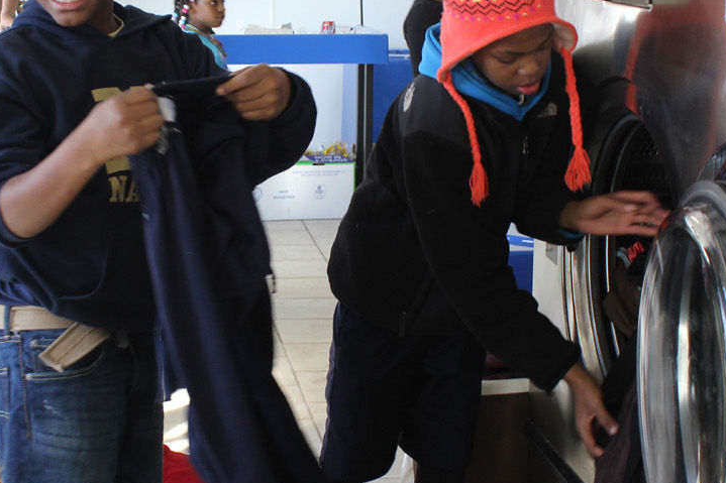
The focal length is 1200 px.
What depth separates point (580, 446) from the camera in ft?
7.32

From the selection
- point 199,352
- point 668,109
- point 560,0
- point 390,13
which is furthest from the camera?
point 390,13

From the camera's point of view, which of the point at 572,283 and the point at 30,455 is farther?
the point at 572,283

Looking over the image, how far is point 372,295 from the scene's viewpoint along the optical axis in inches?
83.5

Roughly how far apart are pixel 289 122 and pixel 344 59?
447 cm

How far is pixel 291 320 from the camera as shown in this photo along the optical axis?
15.5ft

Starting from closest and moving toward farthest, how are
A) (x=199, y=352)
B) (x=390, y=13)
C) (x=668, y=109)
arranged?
(x=199, y=352) < (x=668, y=109) < (x=390, y=13)

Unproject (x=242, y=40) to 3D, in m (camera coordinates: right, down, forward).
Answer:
(-0.61, -1.02, 6.03)

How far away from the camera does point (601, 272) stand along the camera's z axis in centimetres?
221

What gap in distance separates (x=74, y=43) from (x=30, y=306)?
14.8 inches

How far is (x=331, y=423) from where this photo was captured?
224cm

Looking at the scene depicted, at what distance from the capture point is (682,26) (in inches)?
69.5

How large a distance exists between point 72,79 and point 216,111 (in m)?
0.22

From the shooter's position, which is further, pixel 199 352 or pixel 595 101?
pixel 595 101

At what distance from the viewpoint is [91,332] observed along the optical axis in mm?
1676

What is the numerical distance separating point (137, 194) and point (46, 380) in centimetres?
31

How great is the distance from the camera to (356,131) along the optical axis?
245 inches

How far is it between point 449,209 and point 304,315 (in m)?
2.92

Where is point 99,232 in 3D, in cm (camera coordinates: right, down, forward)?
(-37, -1, 165)

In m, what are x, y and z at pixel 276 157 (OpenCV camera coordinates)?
(-0.12, -0.12, 1.69)

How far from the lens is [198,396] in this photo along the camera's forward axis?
151 centimetres

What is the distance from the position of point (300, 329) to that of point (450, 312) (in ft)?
8.29
